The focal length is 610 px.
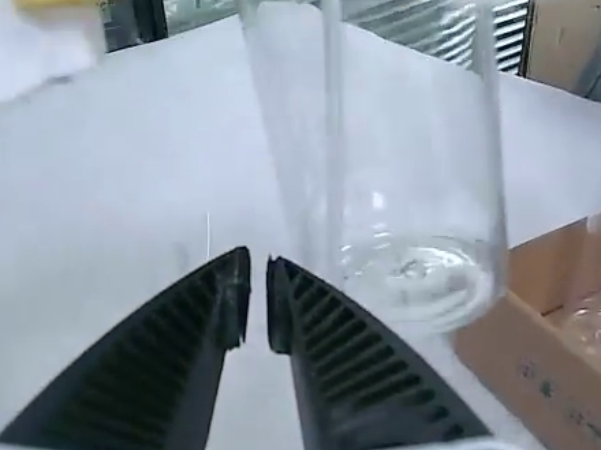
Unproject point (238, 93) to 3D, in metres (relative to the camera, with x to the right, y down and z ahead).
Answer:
(-0.065, -0.137, 0.633)

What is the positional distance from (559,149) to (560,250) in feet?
0.815

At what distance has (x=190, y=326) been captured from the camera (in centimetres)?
11.2

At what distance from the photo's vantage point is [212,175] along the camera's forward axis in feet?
1.567

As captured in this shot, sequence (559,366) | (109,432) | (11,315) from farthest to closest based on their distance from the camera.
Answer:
(11,315) > (559,366) > (109,432)

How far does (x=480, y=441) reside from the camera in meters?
0.084

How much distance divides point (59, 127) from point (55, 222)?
181mm

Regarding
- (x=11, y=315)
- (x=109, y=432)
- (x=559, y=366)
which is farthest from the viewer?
(x=11, y=315)

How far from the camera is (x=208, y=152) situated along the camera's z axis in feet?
1.694

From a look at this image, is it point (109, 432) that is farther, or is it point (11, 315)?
point (11, 315)

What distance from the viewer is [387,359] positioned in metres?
0.104

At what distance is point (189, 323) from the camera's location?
0.113 meters

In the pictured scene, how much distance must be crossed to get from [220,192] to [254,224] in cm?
5.2

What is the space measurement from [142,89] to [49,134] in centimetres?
12.5

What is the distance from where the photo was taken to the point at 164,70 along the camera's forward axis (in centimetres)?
69.8

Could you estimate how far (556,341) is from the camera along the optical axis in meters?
0.229

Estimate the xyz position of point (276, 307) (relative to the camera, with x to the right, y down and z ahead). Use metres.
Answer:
(-0.005, 0.017, 0.128)

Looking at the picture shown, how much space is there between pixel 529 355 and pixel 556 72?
1.251 meters

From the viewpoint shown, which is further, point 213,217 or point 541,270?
point 213,217

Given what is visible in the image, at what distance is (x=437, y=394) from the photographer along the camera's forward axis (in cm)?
9.6

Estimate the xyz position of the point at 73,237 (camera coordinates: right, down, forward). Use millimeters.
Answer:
(-151, 9, 407)

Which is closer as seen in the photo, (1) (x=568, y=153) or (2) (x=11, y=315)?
(2) (x=11, y=315)

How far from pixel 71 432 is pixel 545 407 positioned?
211 mm
